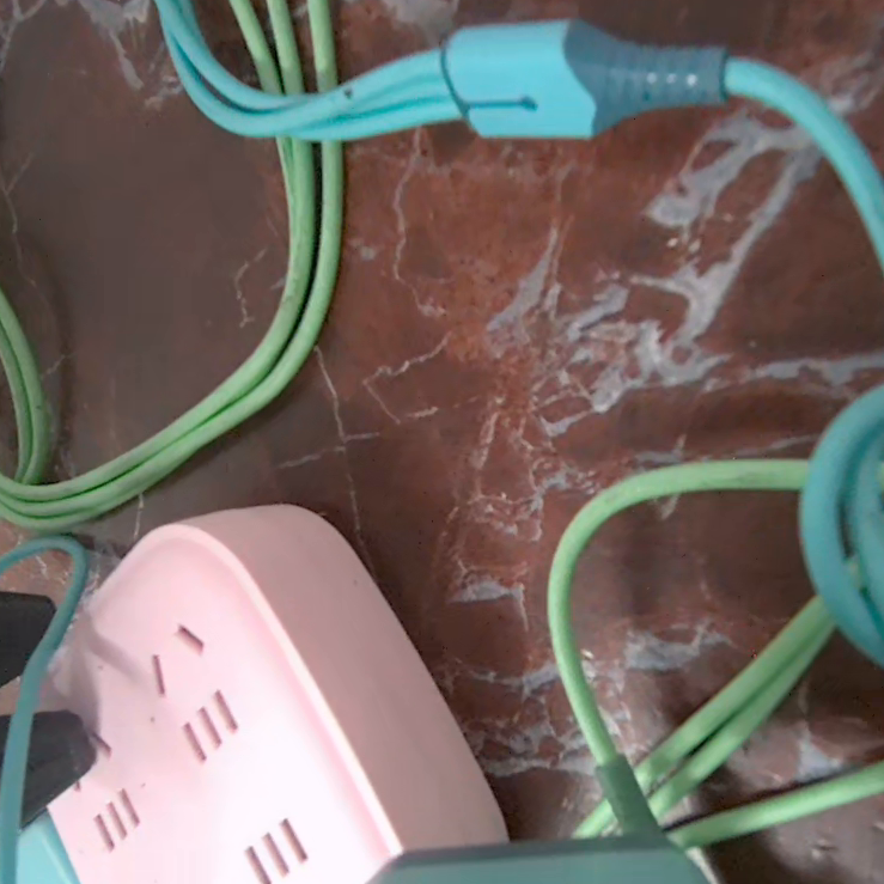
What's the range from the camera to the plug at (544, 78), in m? around 0.114 m
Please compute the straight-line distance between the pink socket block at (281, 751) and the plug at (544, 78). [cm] around 10.9 cm
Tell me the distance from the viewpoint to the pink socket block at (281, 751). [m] around 0.141 m
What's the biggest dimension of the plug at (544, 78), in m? around 0.041 m
